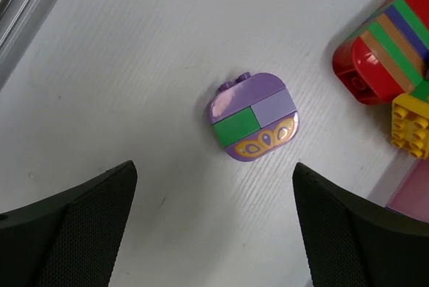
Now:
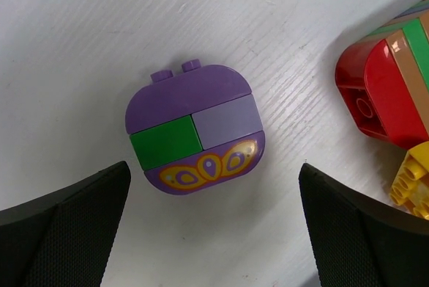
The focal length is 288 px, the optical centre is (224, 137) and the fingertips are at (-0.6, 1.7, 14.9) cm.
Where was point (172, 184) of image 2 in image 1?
[244, 154]
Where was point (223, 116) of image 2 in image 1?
[271, 104]
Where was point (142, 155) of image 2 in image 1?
[221, 137]
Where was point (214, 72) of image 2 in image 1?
[261, 77]
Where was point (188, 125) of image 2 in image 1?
[249, 113]
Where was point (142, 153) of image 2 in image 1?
[221, 135]
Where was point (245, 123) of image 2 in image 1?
[285, 107]
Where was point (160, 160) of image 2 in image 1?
[234, 138]
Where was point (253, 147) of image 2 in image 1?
[292, 122]
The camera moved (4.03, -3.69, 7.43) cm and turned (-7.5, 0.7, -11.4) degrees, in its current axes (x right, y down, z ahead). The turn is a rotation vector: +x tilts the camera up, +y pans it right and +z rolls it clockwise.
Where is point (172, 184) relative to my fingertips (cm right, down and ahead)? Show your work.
Same point in image 1: (244, 154)
Lens distortion: small
Corrected for the turn = (244, 154) rotated by (7.5, -0.7, 11.4) degrees = (240, 120)
Parallax in x = 240 − 172 = 68 px
Pixels from centre = 240 − 224 = 16 px
Depth = (focal length × move right − pixels from centre × move ahead) ÷ parallax = (288 × 4.03 − 16 × 7.43) ÷ 68 = (1160.64 − 118.88) ÷ 68 = 1041.76 ÷ 68 = 15.3 cm
Right of the camera = (x − centre x) × depth ÷ focal length = (172 − 224) × 15.3 ÷ 288 = -2.8 cm
Down from the camera = (y − centre y) × depth ÷ focal length = (184 − 137) × 15.3 ÷ 288 = 2.5 cm
From the fingertips = (right, down, depth) − fingertips = (-2.8, 2.5, 15.3) − (-0.6, 1.7, 14.9) = (-2.2, 0.8, 0.4) cm
If I closed now, would that point be between the fingertips? maybe
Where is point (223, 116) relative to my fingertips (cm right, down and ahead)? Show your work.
Same point in image 1: (271, 104)
Lens distortion: small
Corrected for the turn = (271, 104) rotated by (7.5, -0.7, 11.4) degrees = (278, 75)
Parallax in x = 278 − 223 = 55 px
Pixels from centre = 278 − 224 = 54 px
Depth = (focal length × move right − pixels from centre × move ahead) ÷ parallax = (288 × 4.03 − 54 × 7.43) ÷ 55 = (1160.64 − 401.22) ÷ 55 = 759.42 ÷ 55 = 13.8 cm
Right of the camera = (x − centre x) × depth ÷ focal length = (223 − 224) × 13.8 ÷ 288 = 0.0 cm
Down from the camera = (y − centre y) × depth ÷ focal length = (116 − 137) × 13.8 ÷ 288 = -1.0 cm
From the fingertips = (right, down, depth) − fingertips = (0.0, -1.0, 13.8) − (-0.6, 1.7, 14.9) = (0.6, -2.7, -1.1) cm
If I closed now, would that point be between the fingertips? no
